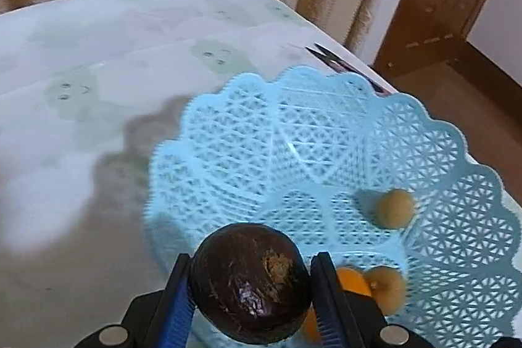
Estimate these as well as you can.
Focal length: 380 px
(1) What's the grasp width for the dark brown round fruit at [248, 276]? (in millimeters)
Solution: 34 mm
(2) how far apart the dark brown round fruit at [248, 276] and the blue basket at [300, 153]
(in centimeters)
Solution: 16.7 cm
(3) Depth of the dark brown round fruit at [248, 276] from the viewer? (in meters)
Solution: 0.100 m
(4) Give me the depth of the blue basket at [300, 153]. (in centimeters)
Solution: 25.9 cm
